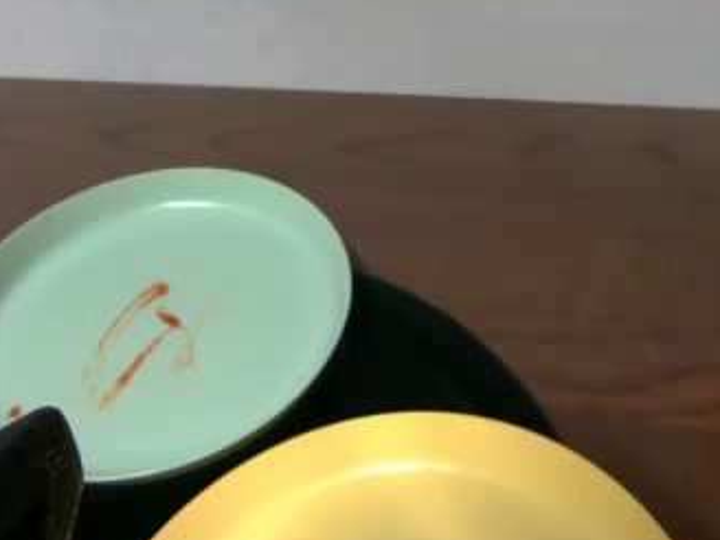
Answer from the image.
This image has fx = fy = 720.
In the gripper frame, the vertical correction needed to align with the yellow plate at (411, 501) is 13.7 cm down.
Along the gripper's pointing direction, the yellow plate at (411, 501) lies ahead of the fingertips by 11.5 cm.
